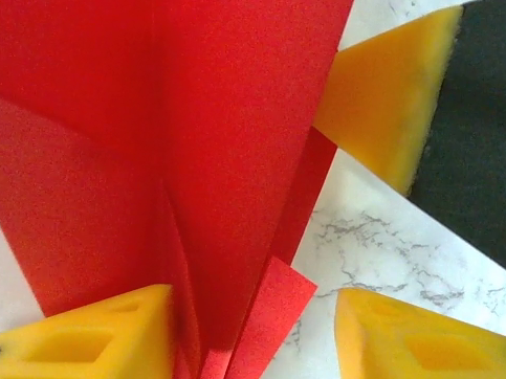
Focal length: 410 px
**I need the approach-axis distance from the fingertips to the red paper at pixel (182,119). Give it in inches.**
The axial distance from the jaws to the red paper at pixel (182,119) is 0.7 inches.

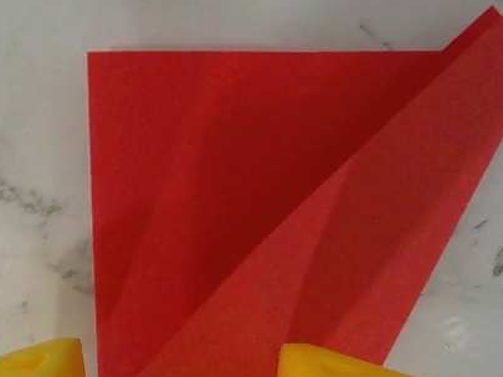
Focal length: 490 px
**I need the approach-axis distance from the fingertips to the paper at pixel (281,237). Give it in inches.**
The axial distance from the jaws to the paper at pixel (281,237) is 0.4 inches.

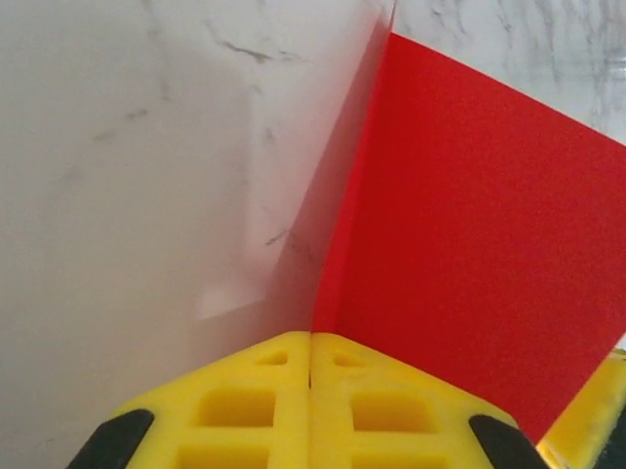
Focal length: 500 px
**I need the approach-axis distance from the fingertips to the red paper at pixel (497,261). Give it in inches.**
The axial distance from the jaws to the red paper at pixel (497,261) is 1.2 inches.

